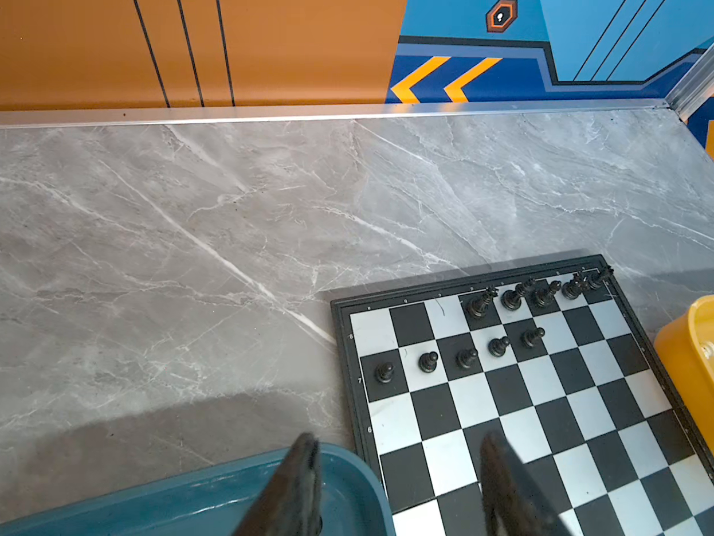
Prompt: Poking the chessboard at pixel (577,394) so it moves toward the image's vertical centre line: left or right side?
Response: Right.

Prompt: Seen through the back of a slide of this image, which side holds the black pawn at pixel (466,358), right or left?
Response: Left.

